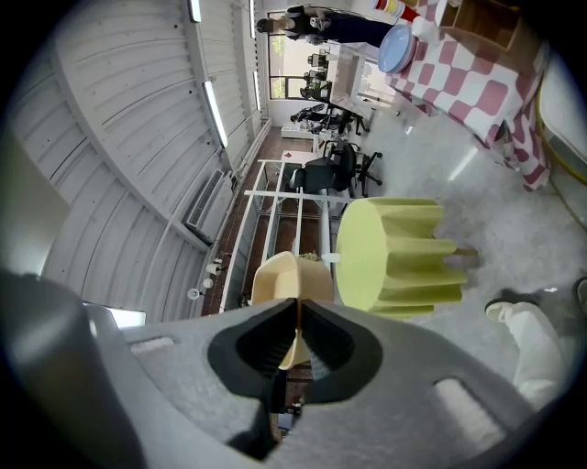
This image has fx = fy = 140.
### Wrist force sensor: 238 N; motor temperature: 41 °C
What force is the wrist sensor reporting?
It reads 238 N.

### How far is the table at <384, 252> located from the spot at pixel <362, 163> in meters? Round it.
Approximately 2.0 metres.

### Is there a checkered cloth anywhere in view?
Yes, there is.

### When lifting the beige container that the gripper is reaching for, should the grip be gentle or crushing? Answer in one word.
Gentle

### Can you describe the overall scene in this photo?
The photo is turned on its side and shows a large indoor space with a ribbed white ceiling, strip lights and a shiny grey floor. A dark gripper is at a beige container, near a round table with a yellow-green cloth and another surface with a checkered cloth. Office chairs and a standing person are farther back.

